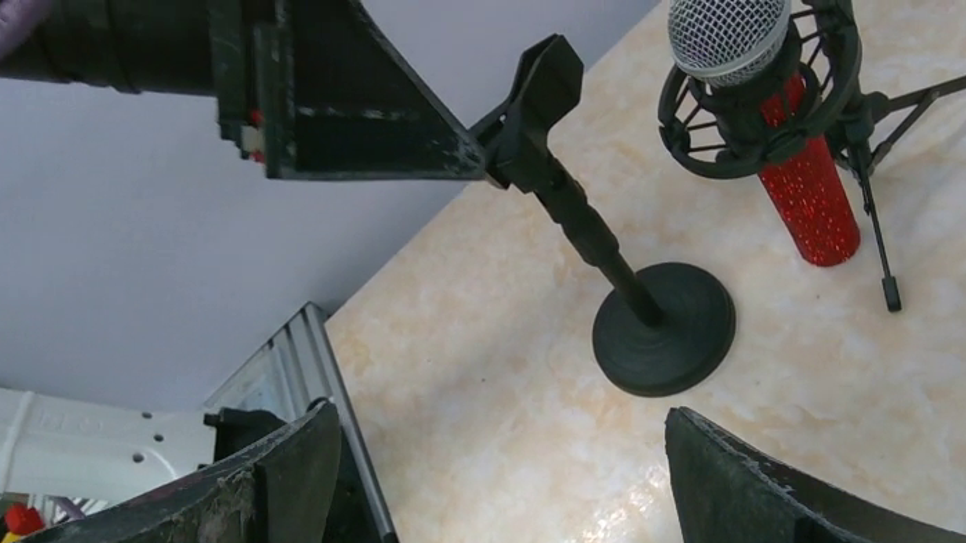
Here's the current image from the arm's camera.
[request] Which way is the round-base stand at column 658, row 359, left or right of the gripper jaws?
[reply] right
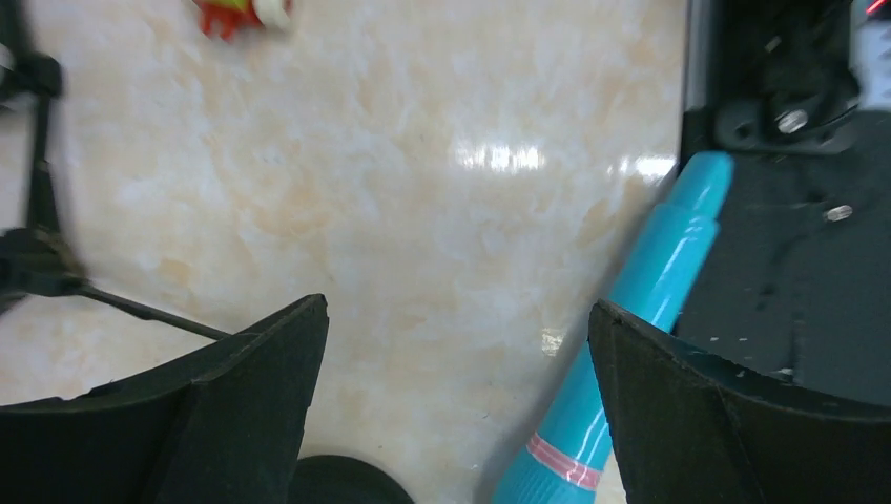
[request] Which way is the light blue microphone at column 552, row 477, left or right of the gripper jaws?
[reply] right
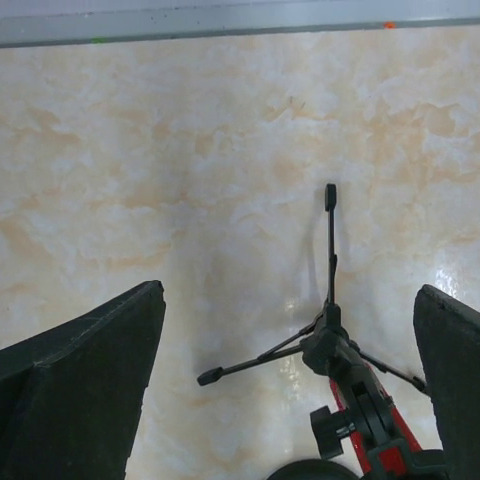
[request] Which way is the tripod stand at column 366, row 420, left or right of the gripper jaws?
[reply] right
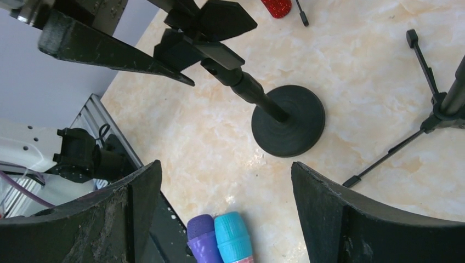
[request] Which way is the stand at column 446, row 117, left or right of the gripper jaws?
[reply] right
